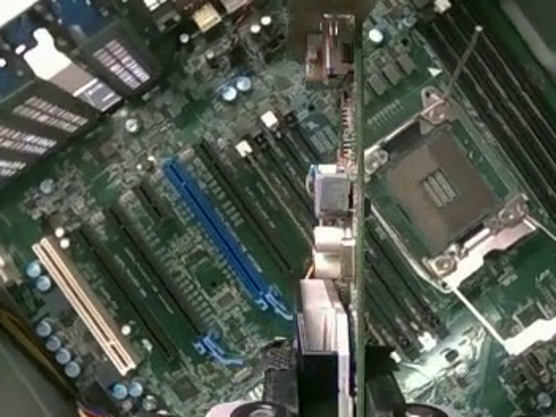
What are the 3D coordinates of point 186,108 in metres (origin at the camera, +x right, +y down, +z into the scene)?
(-0.052, -0.057, 0.354)

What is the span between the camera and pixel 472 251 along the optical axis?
349 mm

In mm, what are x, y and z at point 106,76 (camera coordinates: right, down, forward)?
(-82, -63, 298)

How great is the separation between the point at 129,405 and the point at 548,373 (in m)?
0.237

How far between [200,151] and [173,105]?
3.3 cm

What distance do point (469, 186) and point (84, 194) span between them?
0.716ft

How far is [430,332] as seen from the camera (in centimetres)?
35.3

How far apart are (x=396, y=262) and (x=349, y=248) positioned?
0.213m

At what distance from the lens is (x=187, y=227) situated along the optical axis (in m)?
0.354

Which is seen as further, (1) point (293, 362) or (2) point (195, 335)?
(2) point (195, 335)

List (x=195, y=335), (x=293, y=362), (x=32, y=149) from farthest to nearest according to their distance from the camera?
1. (x=195, y=335)
2. (x=32, y=149)
3. (x=293, y=362)

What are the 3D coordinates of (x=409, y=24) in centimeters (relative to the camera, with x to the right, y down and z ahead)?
(7.5, -10.4, 34.8)

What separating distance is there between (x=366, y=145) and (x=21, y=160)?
0.617 feet

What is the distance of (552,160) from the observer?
14.00 inches

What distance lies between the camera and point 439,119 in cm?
35.1

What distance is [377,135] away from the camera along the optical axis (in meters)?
0.355

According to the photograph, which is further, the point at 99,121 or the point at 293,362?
the point at 99,121

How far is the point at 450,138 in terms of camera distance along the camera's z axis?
35.3 centimetres

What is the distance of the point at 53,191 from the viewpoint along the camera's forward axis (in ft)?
1.155

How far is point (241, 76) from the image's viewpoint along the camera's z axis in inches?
13.91

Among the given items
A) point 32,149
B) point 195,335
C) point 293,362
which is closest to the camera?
point 293,362

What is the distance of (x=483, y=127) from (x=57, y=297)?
0.260 meters
